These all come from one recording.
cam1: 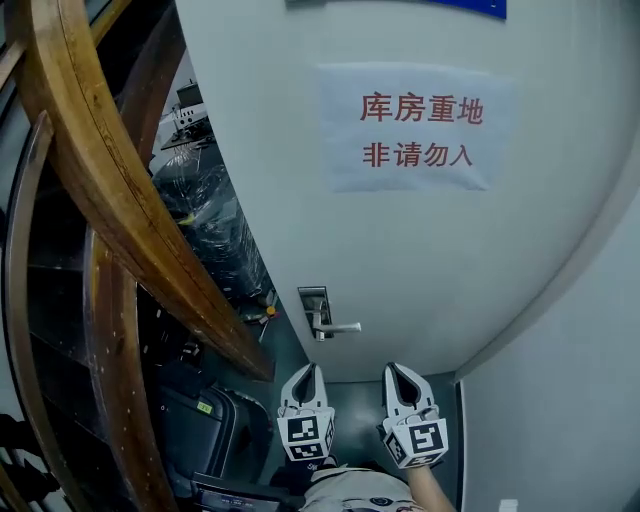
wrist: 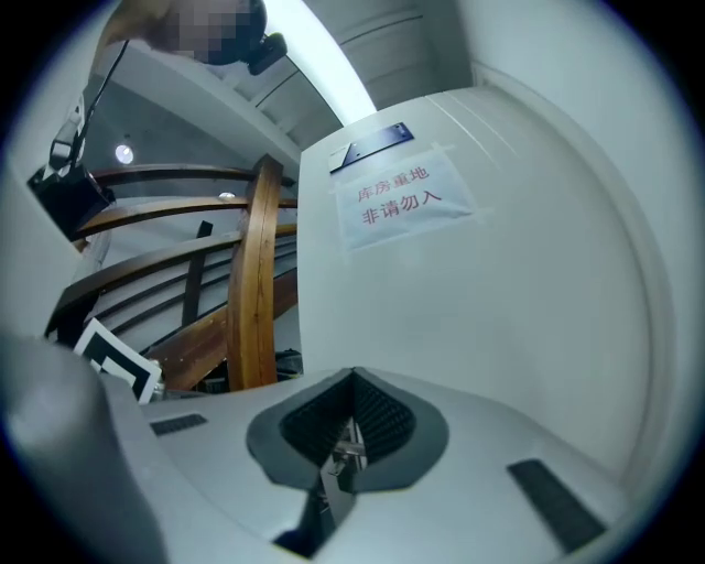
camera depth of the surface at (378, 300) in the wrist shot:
12 inches
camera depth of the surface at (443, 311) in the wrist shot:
10 inches
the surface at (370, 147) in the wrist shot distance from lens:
17 inches
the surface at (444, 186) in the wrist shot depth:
12 inches
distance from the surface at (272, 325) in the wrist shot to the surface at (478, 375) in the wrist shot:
27 inches
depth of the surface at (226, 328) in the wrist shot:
22 inches
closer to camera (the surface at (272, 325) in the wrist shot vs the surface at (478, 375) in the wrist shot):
the surface at (478, 375) in the wrist shot
